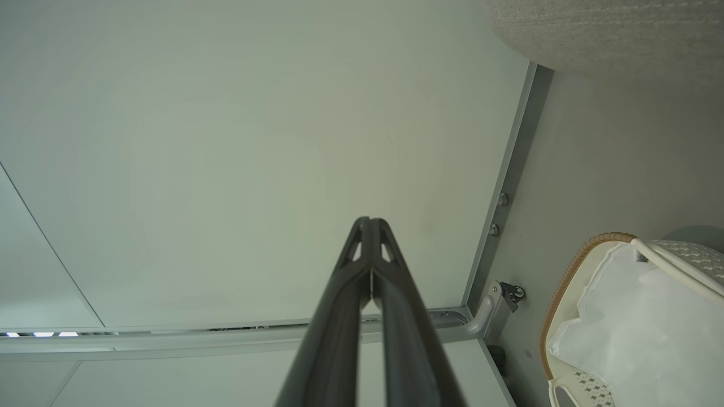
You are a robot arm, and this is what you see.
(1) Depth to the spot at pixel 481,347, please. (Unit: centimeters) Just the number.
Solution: 77.9
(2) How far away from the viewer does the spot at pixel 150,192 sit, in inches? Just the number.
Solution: 24.5
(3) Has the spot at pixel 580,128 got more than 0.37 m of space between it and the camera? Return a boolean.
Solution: true
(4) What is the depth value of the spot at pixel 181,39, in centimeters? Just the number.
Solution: 49.4
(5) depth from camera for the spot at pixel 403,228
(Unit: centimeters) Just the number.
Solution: 75.5
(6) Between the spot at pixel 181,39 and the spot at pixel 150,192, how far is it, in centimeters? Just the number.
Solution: 34.1
